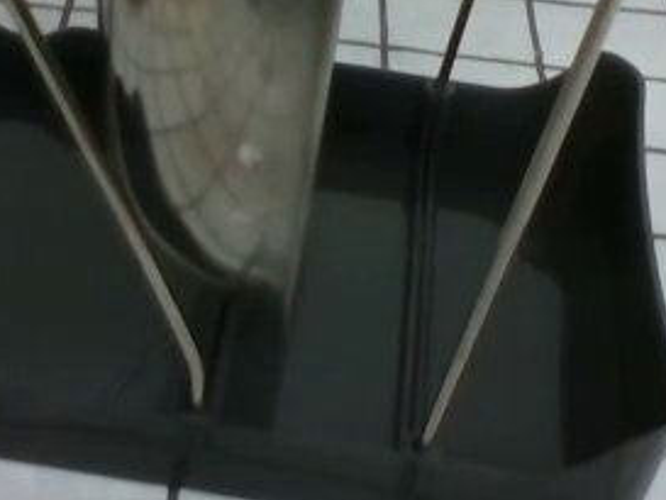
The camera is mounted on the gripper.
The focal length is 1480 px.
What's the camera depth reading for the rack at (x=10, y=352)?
13.3 inches
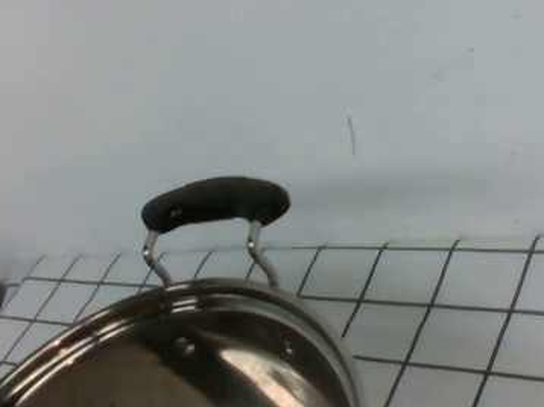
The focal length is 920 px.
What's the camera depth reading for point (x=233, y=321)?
15.9 inches
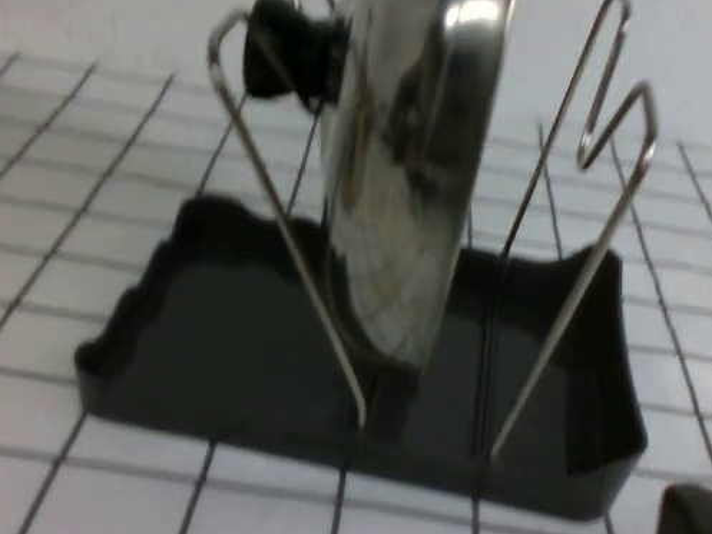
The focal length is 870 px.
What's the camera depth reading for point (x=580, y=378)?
14.5 inches
